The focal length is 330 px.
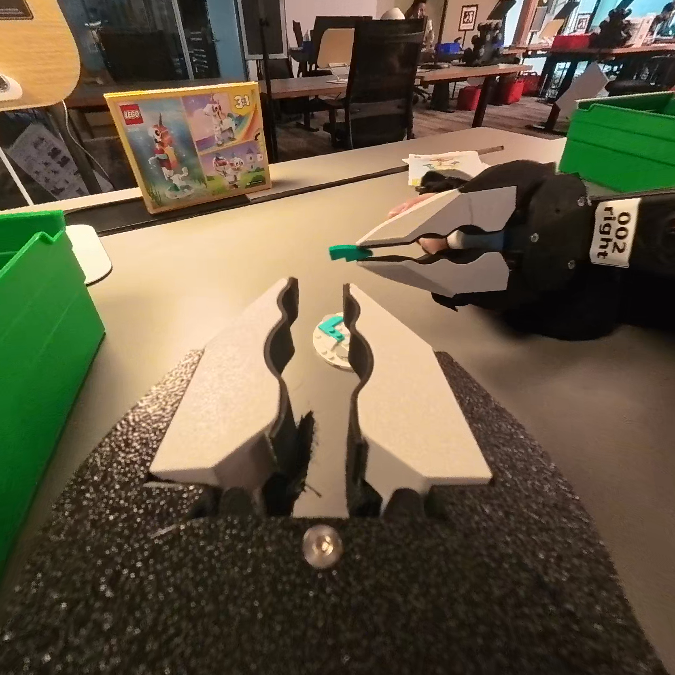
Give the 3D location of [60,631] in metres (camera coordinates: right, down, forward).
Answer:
(-0.035, 0.037, 0.042)

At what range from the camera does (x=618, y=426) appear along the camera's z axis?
0.220 m

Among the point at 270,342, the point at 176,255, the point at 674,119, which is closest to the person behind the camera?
the point at 270,342

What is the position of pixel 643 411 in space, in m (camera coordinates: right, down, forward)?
(0.197, 0.046, 0.228)

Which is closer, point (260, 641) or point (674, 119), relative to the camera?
point (260, 641)

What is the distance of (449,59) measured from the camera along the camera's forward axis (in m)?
3.171

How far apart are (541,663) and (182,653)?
0.044 m

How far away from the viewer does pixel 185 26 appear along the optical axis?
172.29 inches

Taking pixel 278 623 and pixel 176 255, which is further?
pixel 176 255

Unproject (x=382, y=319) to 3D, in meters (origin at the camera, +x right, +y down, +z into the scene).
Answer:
(0.014, -0.007, 0.110)

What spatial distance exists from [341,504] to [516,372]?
0.523 ft

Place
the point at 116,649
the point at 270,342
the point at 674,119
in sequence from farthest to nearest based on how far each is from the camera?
1. the point at 674,119
2. the point at 270,342
3. the point at 116,649

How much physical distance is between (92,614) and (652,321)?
0.385m

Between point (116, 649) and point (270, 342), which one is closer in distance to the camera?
point (116, 649)

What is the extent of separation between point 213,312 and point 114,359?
0.282 feet

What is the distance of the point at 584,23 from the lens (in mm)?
4576

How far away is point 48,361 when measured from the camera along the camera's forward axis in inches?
7.45

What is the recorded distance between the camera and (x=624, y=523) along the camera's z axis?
0.180m

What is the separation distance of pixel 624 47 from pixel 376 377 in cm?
515.6

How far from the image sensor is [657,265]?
0.598ft

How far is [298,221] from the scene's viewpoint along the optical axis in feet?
1.413

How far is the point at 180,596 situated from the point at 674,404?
308mm

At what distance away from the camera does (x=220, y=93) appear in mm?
404
